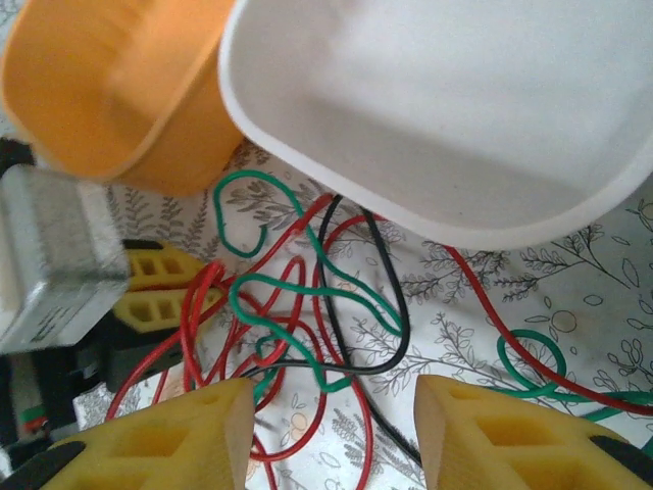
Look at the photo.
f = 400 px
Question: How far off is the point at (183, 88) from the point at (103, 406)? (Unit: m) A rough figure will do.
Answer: Roughly 0.21 m in a straight line.

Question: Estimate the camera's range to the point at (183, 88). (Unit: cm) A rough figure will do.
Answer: Roughly 18 cm from the viewpoint.

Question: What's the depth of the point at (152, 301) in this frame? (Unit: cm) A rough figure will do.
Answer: The point at (152, 301) sits about 18 cm away.

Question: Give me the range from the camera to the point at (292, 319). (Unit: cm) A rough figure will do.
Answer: Somewhere near 21 cm.

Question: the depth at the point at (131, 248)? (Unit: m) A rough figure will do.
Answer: About 0.19 m from the camera.

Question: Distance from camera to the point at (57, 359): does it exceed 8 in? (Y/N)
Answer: N

